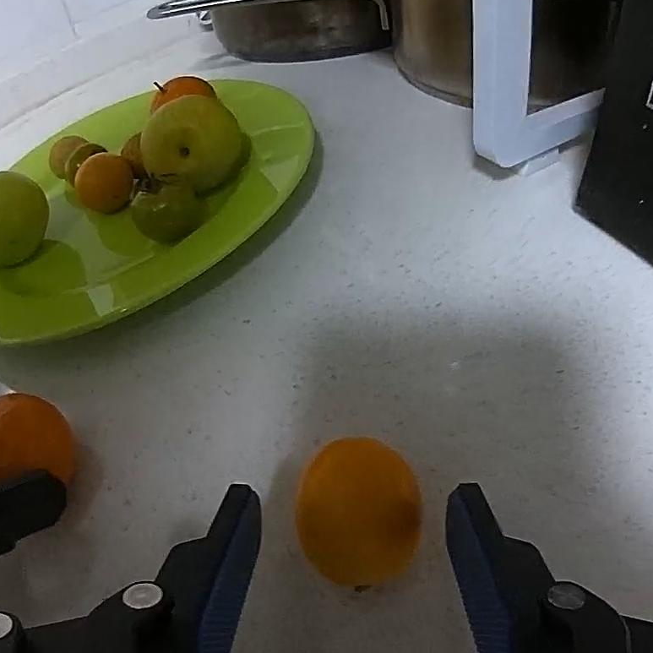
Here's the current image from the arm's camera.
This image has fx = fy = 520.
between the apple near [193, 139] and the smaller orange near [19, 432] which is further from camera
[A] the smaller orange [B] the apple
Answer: B
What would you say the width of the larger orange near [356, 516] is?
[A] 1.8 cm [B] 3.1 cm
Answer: B
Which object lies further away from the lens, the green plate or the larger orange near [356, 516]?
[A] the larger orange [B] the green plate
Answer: B
